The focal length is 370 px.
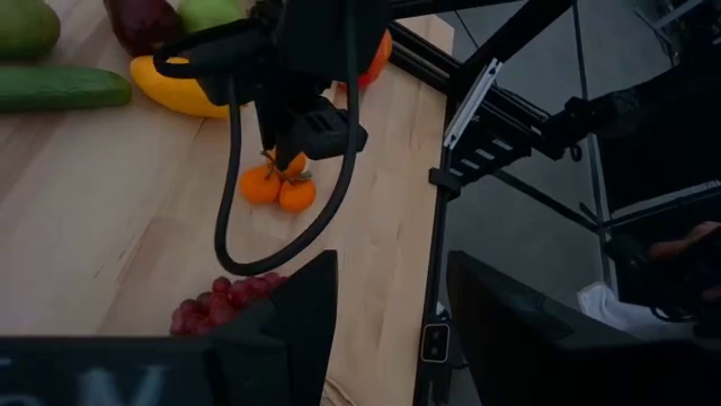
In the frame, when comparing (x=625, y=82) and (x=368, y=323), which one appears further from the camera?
(x=625, y=82)

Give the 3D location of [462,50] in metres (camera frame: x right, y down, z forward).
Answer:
(0.602, -0.945, 2.200)

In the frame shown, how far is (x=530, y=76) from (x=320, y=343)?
2.786 m

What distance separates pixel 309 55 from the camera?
21.4cm

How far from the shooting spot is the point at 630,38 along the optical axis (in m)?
3.637

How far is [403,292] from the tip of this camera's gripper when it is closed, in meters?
0.380

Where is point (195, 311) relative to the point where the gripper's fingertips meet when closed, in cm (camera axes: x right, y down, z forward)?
(-15.7, 7.3, 20.8)

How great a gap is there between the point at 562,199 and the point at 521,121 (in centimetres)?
174.9

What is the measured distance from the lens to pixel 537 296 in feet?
0.250

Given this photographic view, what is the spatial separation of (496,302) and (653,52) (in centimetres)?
510.1

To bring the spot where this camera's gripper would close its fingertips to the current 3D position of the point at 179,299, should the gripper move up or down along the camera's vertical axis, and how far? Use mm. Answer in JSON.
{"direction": "down", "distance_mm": 71}

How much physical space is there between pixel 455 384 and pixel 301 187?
0.944ft

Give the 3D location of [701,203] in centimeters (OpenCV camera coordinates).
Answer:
(171.4, -1.4, 182.8)

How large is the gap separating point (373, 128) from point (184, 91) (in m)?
0.262

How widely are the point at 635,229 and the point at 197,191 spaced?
2.427m

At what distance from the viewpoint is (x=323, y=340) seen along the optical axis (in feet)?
0.280

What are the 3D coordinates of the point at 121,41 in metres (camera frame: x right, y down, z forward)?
(-0.254, -0.173, 0.379)

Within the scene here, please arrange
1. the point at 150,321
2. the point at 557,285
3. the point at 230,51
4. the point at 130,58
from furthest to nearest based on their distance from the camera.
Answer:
the point at 557,285 > the point at 130,58 > the point at 150,321 > the point at 230,51

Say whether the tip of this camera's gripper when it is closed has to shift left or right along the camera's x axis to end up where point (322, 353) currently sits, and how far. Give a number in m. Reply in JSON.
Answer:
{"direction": "left", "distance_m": 0.019}

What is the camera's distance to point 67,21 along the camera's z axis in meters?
0.387

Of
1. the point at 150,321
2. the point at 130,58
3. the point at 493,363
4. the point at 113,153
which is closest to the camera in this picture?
the point at 493,363

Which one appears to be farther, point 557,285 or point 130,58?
point 557,285

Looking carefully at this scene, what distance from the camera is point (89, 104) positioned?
0.358 meters

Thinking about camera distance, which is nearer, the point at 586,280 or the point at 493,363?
the point at 493,363

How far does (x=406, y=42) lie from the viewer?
63.2 centimetres

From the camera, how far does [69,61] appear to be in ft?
1.229

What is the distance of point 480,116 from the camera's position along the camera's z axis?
67.3cm
